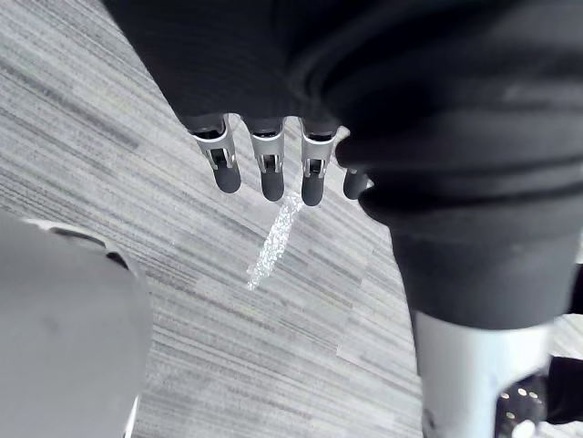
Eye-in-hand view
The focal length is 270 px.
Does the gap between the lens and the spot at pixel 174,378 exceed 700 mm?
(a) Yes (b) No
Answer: b
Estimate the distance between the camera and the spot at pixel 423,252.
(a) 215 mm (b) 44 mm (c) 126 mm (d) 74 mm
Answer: d
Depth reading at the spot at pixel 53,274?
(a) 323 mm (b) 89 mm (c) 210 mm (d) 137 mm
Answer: d
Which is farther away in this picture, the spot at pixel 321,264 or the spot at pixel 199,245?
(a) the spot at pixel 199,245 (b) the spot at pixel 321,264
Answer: b
